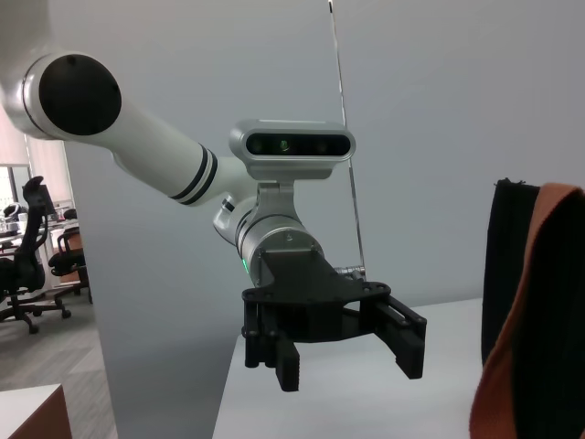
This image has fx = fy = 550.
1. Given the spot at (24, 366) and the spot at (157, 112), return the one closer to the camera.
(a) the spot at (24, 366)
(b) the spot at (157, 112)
b
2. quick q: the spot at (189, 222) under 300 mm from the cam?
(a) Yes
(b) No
b
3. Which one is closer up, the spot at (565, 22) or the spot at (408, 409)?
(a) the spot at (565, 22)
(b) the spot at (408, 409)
b
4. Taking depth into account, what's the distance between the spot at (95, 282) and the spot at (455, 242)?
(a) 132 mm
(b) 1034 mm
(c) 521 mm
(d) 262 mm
c
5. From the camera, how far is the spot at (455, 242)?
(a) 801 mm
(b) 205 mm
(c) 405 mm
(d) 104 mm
a
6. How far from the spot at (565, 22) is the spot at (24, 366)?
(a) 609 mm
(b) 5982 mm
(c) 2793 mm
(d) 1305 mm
c
